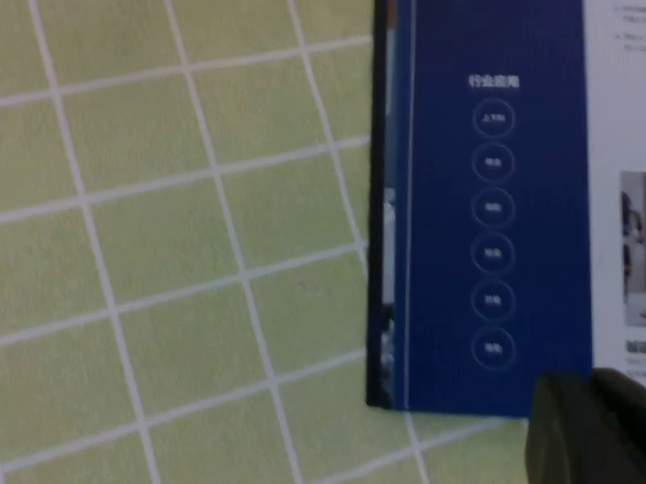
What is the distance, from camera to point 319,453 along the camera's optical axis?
264 mm

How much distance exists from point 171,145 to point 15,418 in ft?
0.399

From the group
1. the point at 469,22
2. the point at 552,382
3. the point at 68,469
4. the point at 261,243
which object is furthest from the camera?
the point at 469,22

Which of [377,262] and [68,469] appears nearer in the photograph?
[68,469]

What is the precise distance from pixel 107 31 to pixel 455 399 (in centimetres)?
21.5

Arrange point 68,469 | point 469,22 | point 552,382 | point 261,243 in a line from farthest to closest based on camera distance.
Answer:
1. point 469,22
2. point 261,243
3. point 68,469
4. point 552,382

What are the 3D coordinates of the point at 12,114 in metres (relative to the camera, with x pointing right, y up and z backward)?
(-0.124, 0.051, -0.265)

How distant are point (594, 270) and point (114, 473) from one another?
0.225 m

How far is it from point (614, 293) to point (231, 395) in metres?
0.180

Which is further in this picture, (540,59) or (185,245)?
(540,59)

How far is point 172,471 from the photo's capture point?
0.251 meters

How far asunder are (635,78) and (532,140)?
0.075 meters

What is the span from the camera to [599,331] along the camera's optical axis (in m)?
0.298

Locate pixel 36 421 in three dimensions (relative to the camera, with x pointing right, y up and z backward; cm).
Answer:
(-10.6, -6.7, -24.4)

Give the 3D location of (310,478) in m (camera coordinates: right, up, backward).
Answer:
(-0.005, -0.095, -0.262)

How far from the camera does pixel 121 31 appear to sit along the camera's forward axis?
0.924ft

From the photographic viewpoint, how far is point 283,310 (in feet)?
0.895

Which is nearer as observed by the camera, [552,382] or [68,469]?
[552,382]

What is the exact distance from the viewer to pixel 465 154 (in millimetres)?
303

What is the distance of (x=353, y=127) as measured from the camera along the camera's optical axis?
0.297 metres

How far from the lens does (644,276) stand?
1.013ft

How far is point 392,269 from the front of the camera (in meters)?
0.284

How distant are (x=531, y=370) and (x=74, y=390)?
0.624 feet
